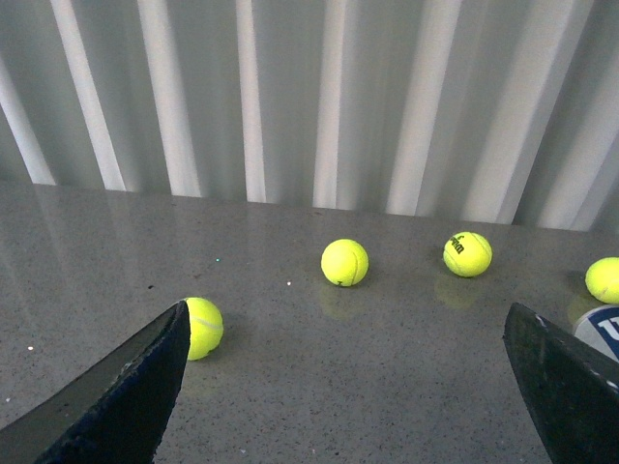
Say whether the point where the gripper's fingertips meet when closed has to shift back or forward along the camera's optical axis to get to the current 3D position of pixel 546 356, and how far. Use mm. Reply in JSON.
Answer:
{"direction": "back", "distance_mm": 18}

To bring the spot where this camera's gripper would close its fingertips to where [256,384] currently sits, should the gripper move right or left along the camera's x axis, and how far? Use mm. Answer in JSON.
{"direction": "left", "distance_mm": 64}

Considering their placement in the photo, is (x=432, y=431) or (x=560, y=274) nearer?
(x=432, y=431)

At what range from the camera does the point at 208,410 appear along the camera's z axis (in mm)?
376

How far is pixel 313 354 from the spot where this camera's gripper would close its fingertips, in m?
0.361

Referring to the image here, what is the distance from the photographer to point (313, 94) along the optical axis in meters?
0.656

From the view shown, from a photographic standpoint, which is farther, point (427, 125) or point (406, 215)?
point (406, 215)

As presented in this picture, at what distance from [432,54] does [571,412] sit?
631 mm

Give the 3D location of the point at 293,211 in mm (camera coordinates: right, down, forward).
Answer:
(-30, -52, 751)

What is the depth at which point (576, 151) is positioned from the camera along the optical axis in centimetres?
66.2

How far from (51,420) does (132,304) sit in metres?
0.477

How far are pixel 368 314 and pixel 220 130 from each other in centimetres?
43.4

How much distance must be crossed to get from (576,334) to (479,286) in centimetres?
17.5

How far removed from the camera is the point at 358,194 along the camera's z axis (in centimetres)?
74.6

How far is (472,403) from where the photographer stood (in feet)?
1.313

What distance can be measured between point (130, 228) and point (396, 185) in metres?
0.481

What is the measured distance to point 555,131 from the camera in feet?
2.157

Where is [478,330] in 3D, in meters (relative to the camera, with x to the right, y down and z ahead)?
(0.218, 0.119, 0.495)

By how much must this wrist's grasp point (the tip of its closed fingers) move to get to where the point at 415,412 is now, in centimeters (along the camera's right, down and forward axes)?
(9.8, 15.5, 28.6)

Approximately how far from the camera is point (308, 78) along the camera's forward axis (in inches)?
25.38

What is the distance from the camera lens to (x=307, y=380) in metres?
0.412

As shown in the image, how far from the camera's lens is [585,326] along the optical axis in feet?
1.312

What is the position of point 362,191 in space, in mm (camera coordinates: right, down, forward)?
(102, -88, 743)

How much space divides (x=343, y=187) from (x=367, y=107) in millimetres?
150

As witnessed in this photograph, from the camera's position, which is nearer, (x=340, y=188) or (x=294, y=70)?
(x=294, y=70)

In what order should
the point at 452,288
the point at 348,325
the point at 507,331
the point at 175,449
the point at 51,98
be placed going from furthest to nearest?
1. the point at 51,98
2. the point at 452,288
3. the point at 348,325
4. the point at 175,449
5. the point at 507,331

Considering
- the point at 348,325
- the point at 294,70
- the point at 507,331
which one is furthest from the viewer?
the point at 294,70
